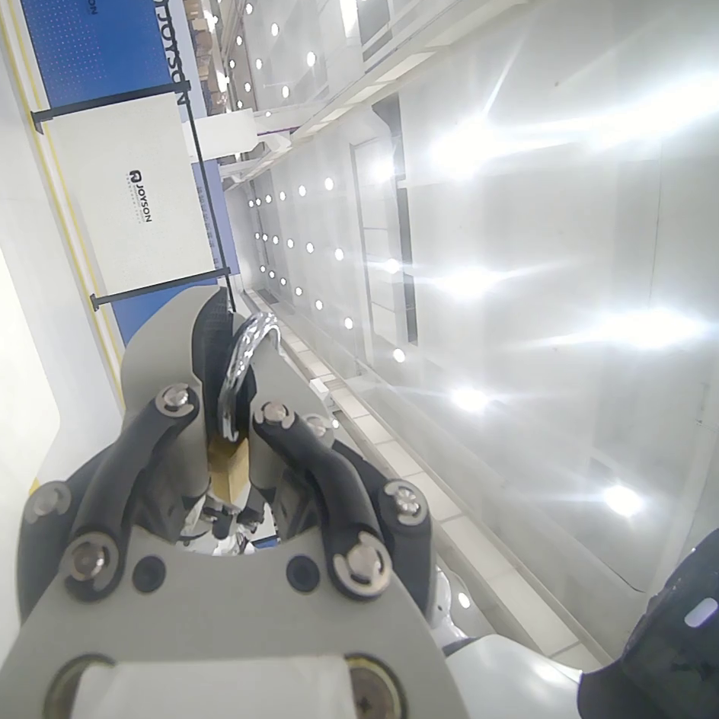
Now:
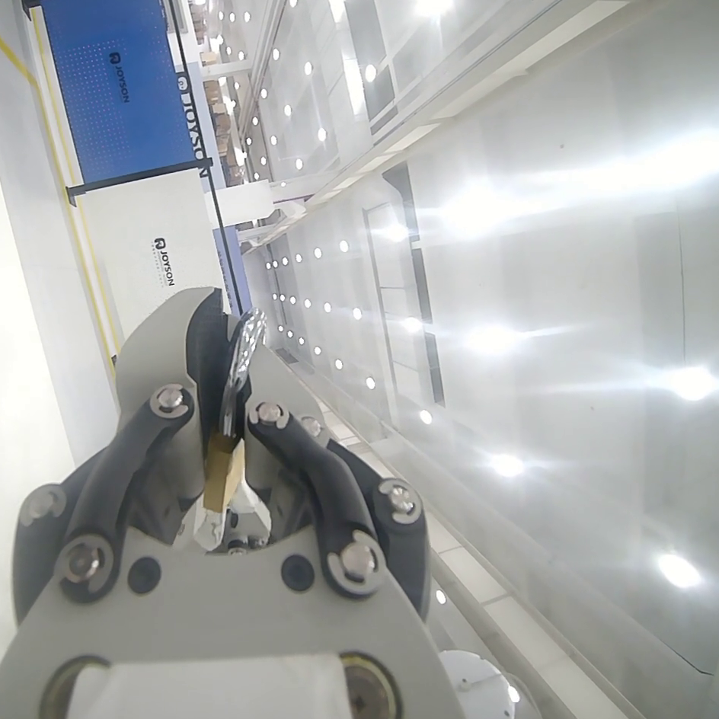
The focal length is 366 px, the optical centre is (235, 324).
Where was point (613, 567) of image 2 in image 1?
[561, 493]
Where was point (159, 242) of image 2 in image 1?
[135, 175]
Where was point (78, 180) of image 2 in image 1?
[44, 103]
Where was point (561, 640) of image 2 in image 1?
[509, 555]
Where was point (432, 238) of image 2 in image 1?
[419, 177]
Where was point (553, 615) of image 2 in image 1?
[503, 533]
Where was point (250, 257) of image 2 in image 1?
[232, 194]
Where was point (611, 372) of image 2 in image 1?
[578, 315]
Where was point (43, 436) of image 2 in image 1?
[18, 366]
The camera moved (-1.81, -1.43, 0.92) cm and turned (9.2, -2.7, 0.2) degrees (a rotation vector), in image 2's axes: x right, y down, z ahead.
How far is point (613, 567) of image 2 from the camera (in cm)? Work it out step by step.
Match in image 1: (561, 493)
Lens distortion: too large to triangulate
Estimated depth ≈ 371.8 cm
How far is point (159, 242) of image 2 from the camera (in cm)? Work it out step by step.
Match in image 1: (135, 175)
Lens distortion: small
With the camera's turn undone = (135, 175) rotated by (-9.2, 2.7, -0.2) degrees = (157, 241)
Parallax in x = 157 − 159 = -2 px, too small to triangulate
Estimated depth ≈ 298.1 cm
